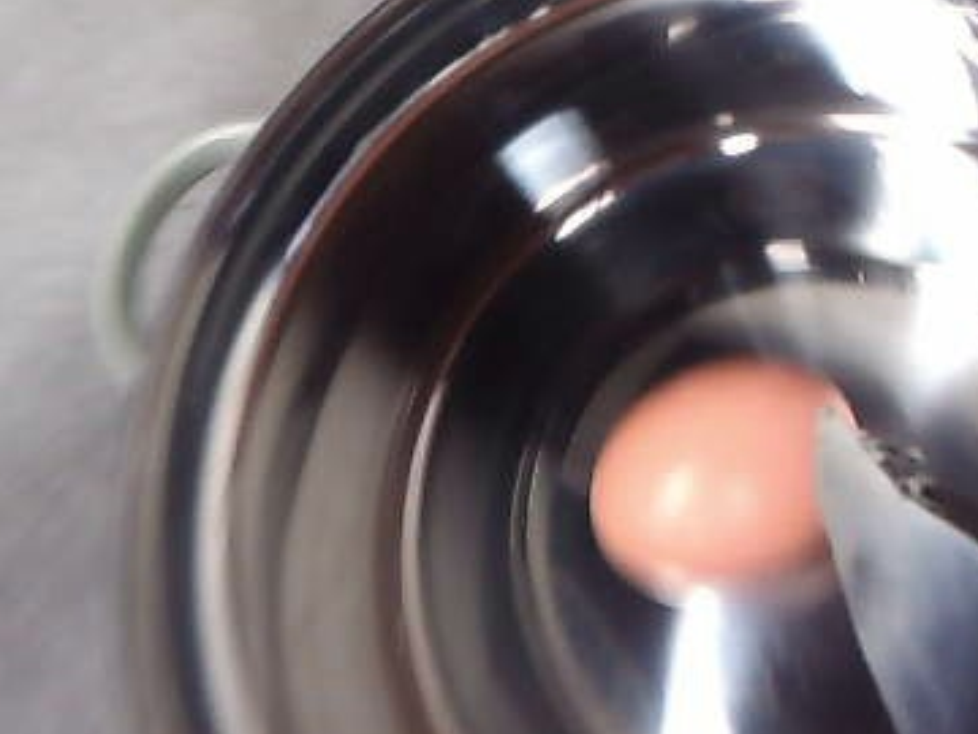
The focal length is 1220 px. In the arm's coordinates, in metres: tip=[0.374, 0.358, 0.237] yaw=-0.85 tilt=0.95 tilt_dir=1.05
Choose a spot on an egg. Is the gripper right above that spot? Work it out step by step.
Egg: pixel (715, 474)
Going straight down, the gripper lands at: (706, 692)
Gap right in the picture ≈ 0.013 m
Gap up in the picture ≈ 0.035 m
Picture right, in the arm's axes = (cos(yaw), sin(yaw)) = (cos(-0.85), sin(-0.85)) = (0.660, -0.751)
Picture up, in the arm's axes = (-sin(yaw), cos(yaw)) = (0.751, 0.660)
Move = gap right × picture right + gap up × picture up = 0.013 × (0.660, -0.751) + 0.035 × (0.751, 0.660) = (0.035, 0.013) m
Target = tip + move = (0.374, 0.358) + (0.035, 0.013) = (0.409, 0.371) m
Length of the move = √(0.035² + 0.013²) = 0.037 m
Lined up (within 0.02 m)? 0.037 ≥ 0.02, so no
